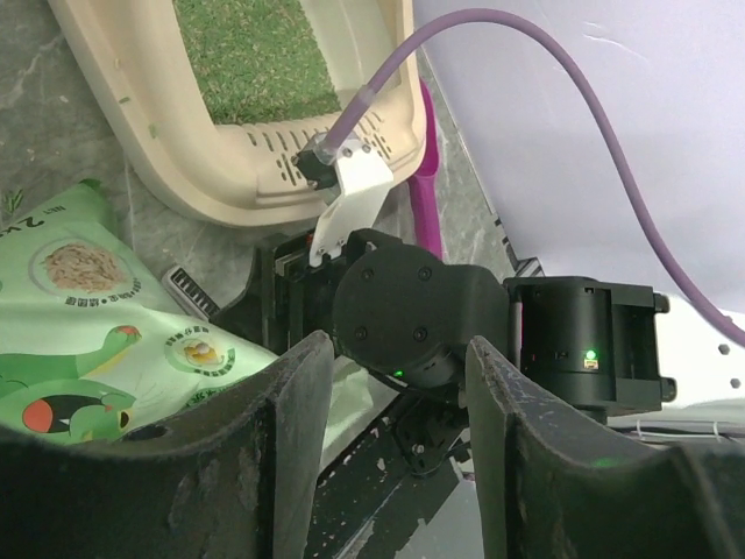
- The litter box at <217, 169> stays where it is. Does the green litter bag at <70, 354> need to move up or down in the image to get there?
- up
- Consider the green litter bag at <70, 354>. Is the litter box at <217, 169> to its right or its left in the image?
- right
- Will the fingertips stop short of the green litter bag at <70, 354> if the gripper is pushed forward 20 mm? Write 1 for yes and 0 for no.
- 1
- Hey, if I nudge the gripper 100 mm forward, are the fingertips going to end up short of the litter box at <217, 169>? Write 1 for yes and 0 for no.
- 1
